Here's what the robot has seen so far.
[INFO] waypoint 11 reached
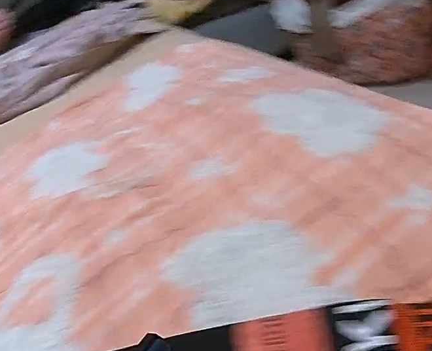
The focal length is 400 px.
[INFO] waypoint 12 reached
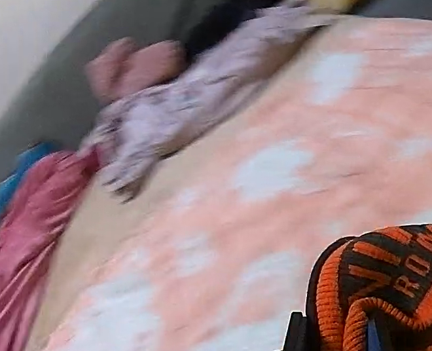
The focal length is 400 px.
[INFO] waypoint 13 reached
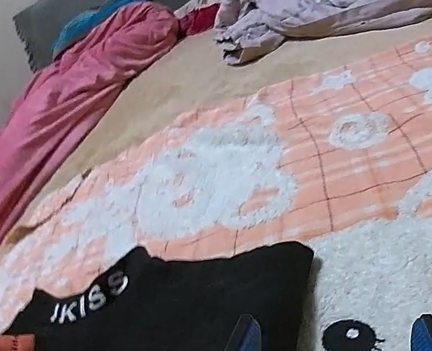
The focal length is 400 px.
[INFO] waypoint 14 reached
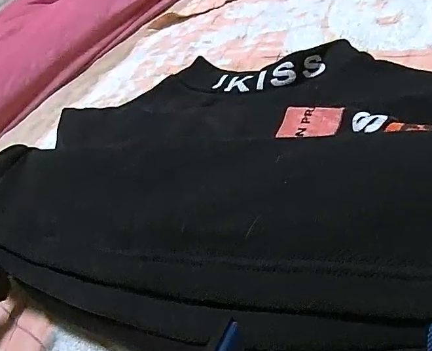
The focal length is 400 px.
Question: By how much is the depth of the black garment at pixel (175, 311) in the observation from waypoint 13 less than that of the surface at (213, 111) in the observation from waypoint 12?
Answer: 0.519 m.

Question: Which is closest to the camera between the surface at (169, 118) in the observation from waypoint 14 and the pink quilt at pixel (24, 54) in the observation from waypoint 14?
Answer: The surface at (169, 118) in the observation from waypoint 14.

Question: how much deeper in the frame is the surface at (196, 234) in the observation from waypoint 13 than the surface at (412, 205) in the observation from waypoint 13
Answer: About 0.109 m.

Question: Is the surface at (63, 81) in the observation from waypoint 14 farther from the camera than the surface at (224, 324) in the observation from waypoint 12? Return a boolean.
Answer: True

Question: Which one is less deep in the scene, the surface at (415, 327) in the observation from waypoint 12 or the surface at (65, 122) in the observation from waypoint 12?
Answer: The surface at (415, 327) in the observation from waypoint 12.

